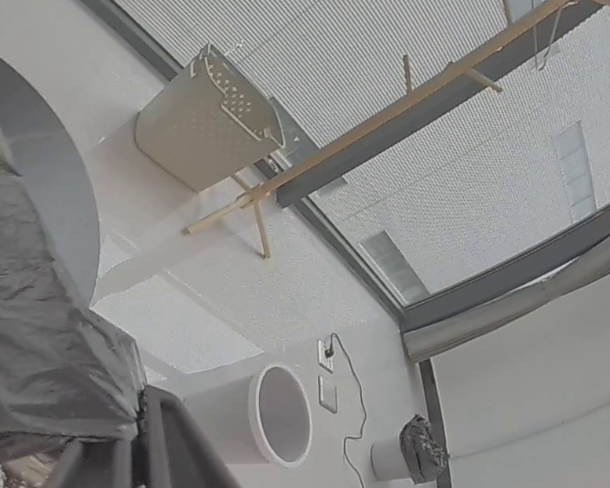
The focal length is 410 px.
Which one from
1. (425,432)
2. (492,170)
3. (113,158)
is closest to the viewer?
(113,158)

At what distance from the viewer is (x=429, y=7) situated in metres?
1.541

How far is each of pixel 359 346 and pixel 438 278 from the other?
0.839 m

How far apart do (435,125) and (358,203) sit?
542 millimetres

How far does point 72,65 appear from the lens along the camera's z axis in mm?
1042

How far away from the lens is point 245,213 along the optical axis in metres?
1.642

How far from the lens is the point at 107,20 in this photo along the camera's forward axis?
4.258 feet

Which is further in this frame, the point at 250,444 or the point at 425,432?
the point at 425,432

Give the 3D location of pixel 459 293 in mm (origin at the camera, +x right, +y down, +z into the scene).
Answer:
(1015, 330, 2787)

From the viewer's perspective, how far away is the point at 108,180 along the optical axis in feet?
3.283

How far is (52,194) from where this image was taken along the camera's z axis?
41.7cm

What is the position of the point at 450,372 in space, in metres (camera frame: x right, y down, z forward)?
(1.014, 0.861, 2.876)

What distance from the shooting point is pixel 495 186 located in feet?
7.159

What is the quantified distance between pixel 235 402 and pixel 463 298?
2.244 meters

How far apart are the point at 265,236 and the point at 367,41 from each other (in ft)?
2.950

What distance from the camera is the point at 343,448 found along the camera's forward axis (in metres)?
1.611

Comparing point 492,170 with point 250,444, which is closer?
point 250,444

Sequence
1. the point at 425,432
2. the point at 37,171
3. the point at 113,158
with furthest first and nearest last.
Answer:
the point at 425,432
the point at 113,158
the point at 37,171

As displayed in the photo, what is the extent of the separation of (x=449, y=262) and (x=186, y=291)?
6.232 feet

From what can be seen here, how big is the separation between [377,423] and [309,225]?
1.028 meters

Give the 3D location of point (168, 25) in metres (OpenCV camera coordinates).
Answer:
(-0.502, -0.886, 1.435)

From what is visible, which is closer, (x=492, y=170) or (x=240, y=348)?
(x=240, y=348)

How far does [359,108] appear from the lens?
72.72 inches
